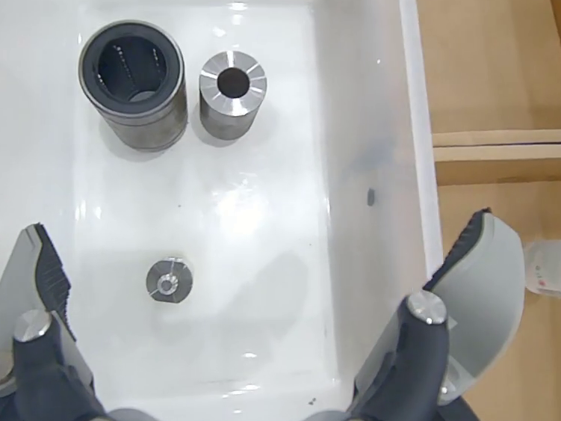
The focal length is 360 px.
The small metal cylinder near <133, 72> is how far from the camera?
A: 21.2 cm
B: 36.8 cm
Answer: A: 21.2 cm
